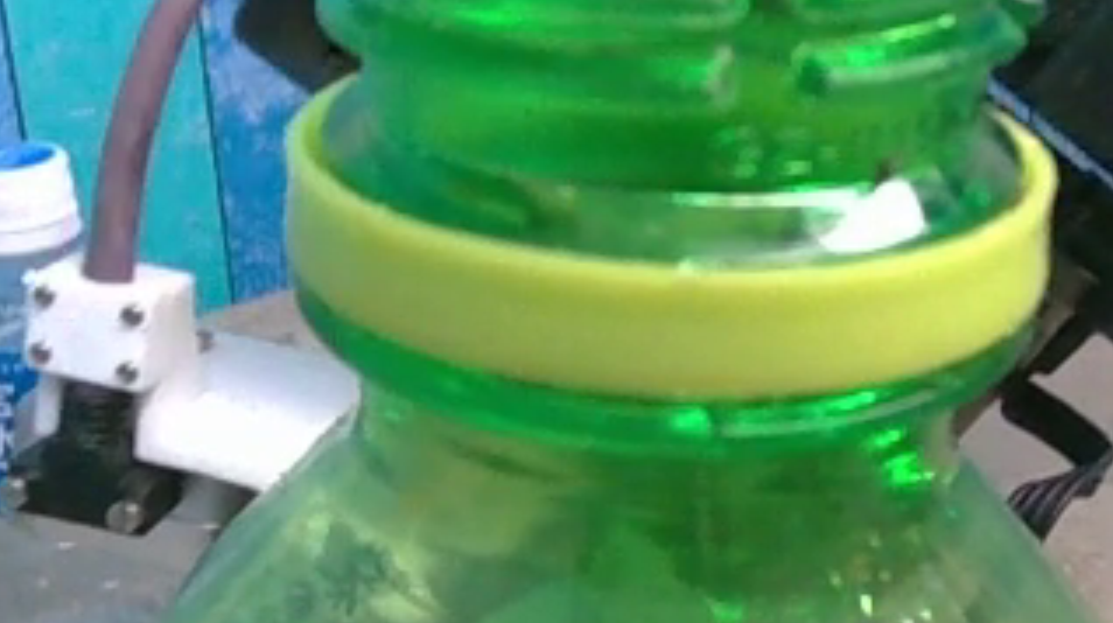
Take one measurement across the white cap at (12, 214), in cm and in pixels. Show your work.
Actual size: about 2.8 cm
Opposite edges: (4, 146), (18, 254)
Apparent size = sqrt((18 - 4)^2 + (254 - 146)^2) = 109 px
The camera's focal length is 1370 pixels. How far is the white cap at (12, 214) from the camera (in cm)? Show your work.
Distance from the camera = focal length * actual size / apparent size = 1370 * 2.8 / 109 = 35.2 cm
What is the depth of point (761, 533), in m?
0.062
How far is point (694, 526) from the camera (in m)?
0.061
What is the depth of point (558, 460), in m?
0.061
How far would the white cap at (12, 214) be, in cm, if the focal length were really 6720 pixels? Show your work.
Distance from the camera = focal length * actual size / apparent size = 6720 * 2.8 / 109 = 172.6 cm
